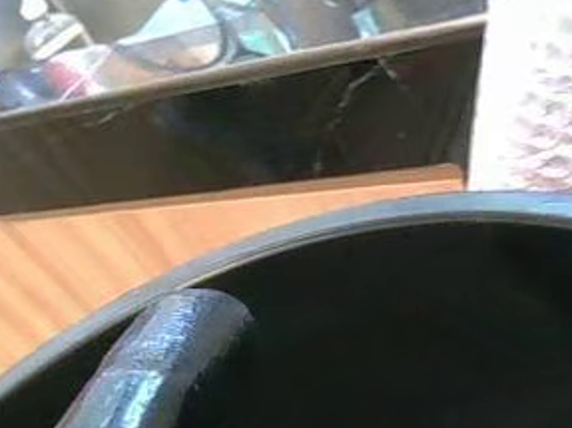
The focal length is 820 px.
> Which has the larger distance to the camera, the spot at (319,265) or the spot at (327,62)?
1. the spot at (327,62) 2. the spot at (319,265)
1.
> Which has the larger distance to the camera, the spot at (124,271) or the spot at (545,247)?
1. the spot at (124,271) 2. the spot at (545,247)
1.
> Which has the larger distance to the camera, the spot at (397,92) or the spot at (513,122)?
1. the spot at (397,92) 2. the spot at (513,122)
1.
> For this image, is the spot at (537,427) less than 50 centimeters away from the camera?
1. No 2. Yes
2.
> The spot at (513,122) from the spot at (124,271), distance?
1. 61.0 centimeters 2. 15.7 centimeters 3. 8.0 centimeters 4. 31.0 centimeters
1.
> how far the spot at (319,265) from the spot at (327,62)
1. 27.8 centimeters 2. 47.3 centimeters 3. 16.3 centimeters
1.
> Kindly provide the distance between the spot at (537,427) and the spot at (397,92).
1. 13.0 centimeters 2. 26.5 centimeters 3. 6.4 centimeters
2.
